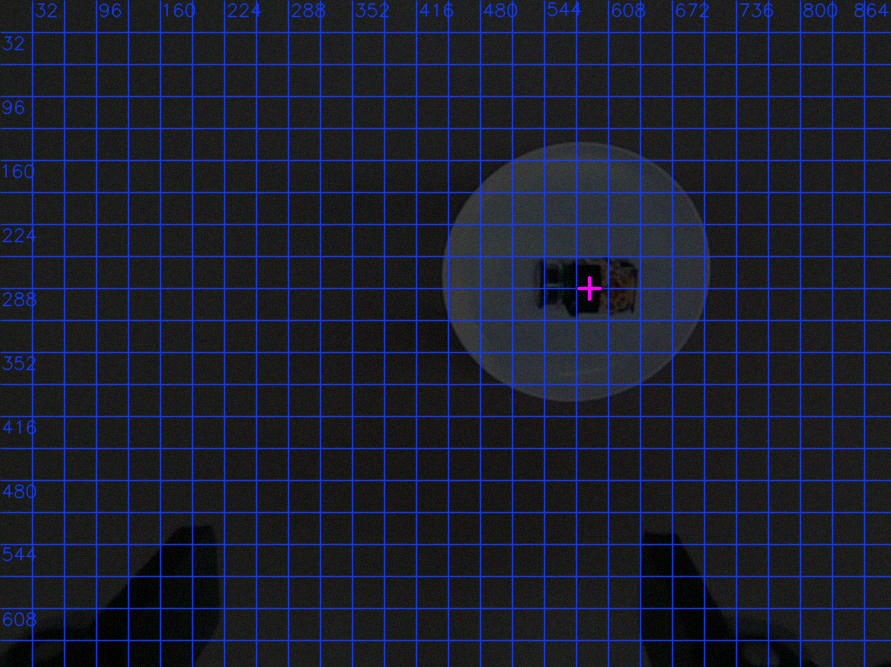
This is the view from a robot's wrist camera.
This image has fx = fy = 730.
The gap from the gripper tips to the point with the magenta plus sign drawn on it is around 0.340 meters.
